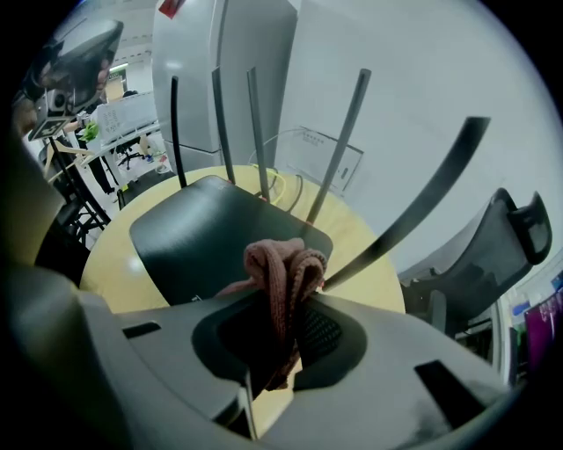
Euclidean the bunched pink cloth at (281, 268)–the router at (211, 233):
4.6 in
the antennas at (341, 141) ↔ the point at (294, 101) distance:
20.9 in
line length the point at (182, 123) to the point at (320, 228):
27.6 in
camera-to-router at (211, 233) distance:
5.9 in
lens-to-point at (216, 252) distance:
5.4 in
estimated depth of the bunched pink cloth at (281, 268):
2.8 in
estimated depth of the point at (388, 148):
13.4 in
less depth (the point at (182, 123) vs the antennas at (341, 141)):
the antennas at (341, 141)
